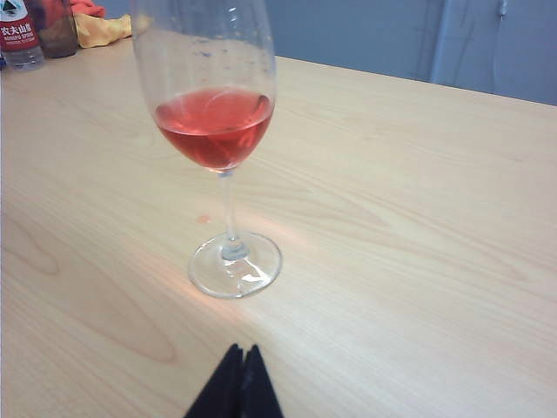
Is pixel <232, 333> more distant from the camera than 10 cm?

Yes

Which is the more distant of pixel <465, 271> and pixel <459, 151>?

Pixel <459, 151>

how far between pixel <395, 273> and pixel <464, 185>

Approx. 15.1 cm

Give me the depth of pixel <247, 231>.

Approx. 35.0 cm

depth of pixel <464, 185>

Approx. 39.7 cm

